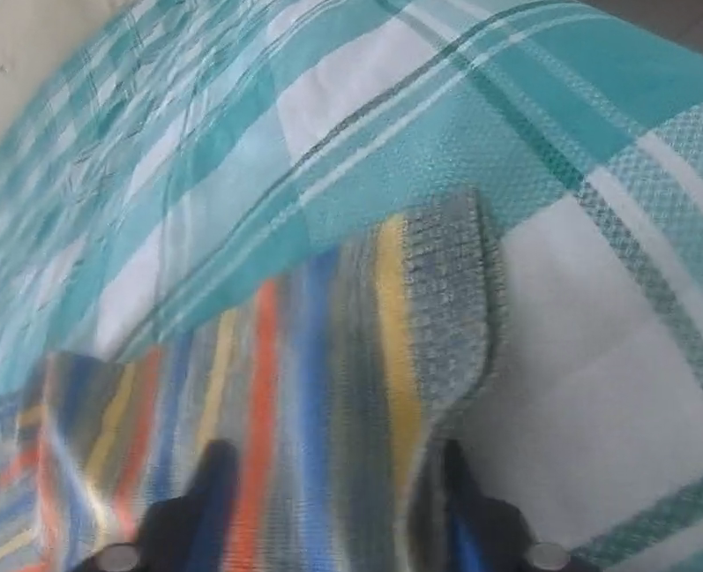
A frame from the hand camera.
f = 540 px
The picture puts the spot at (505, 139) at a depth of 143 millimetres.
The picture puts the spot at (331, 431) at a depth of 126 millimetres.
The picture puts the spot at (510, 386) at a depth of 108 millimetres.
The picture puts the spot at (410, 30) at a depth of 218 millimetres.
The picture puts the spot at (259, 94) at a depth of 291 millimetres.
